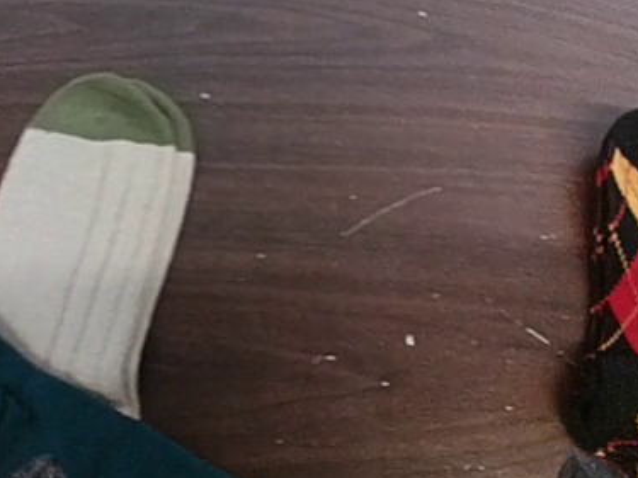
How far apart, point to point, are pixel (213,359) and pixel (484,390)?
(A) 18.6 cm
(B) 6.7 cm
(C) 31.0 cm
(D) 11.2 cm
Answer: D
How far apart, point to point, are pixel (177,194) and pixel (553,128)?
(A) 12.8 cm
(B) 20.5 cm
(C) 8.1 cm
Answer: B
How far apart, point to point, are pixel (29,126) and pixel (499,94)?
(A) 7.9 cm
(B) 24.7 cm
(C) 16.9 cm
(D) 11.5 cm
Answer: B
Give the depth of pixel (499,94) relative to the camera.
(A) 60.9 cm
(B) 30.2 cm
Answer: B
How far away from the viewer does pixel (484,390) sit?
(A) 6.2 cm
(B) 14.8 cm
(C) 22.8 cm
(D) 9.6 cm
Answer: C
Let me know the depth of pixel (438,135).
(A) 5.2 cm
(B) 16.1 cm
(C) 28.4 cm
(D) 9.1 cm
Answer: C
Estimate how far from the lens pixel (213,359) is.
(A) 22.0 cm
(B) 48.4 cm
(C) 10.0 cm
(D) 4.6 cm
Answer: A
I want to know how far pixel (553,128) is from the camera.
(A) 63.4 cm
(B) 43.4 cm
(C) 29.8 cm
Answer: C
